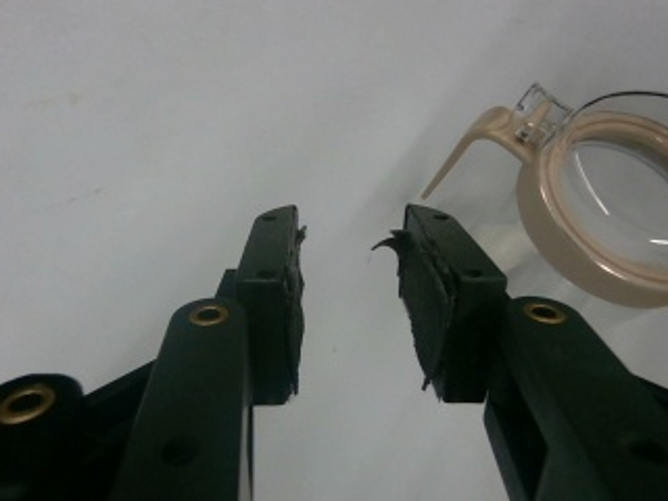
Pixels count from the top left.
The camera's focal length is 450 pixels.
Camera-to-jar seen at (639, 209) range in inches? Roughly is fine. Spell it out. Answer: Seven inches.
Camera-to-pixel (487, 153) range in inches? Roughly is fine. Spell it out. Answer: Twelve inches.
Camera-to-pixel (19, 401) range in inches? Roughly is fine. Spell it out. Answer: Two inches.
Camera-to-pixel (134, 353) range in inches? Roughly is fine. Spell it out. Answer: Eight inches.
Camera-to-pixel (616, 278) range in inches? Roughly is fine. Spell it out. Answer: Six inches.
